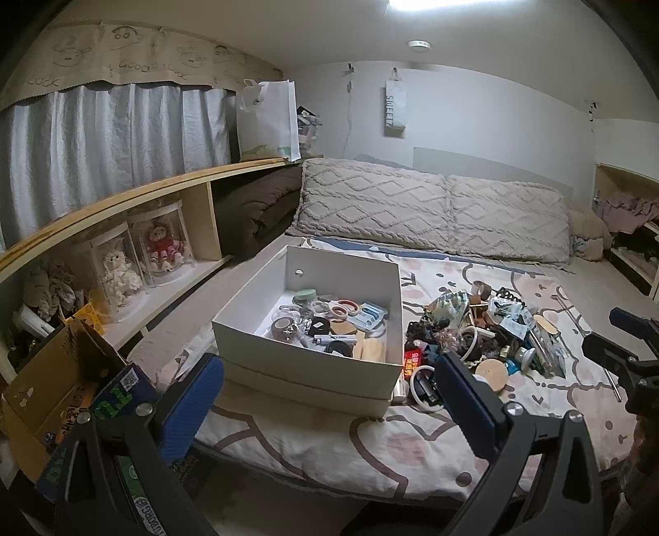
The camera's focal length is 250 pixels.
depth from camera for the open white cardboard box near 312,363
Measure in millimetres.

Around 280 mm.

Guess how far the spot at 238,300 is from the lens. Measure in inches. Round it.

That's 14 in.

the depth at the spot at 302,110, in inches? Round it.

Roughly 38 in from the viewpoint.

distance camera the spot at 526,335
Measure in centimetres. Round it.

It's about 37 cm away.

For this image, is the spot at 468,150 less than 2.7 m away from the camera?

yes

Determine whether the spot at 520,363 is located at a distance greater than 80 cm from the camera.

no

